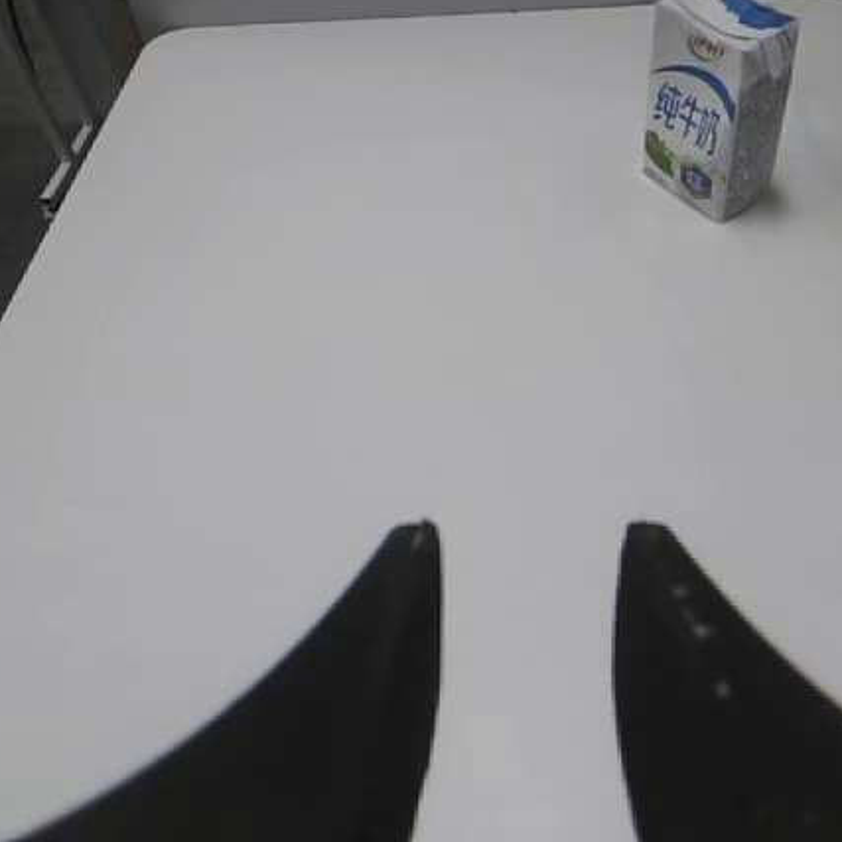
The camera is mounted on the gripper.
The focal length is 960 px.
depth reading for the blue-topped white carton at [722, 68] = 460 millimetres
Up or down in image to aim the fingers at the blue-topped white carton = up
the blue-topped white carton left/right of gripper = right
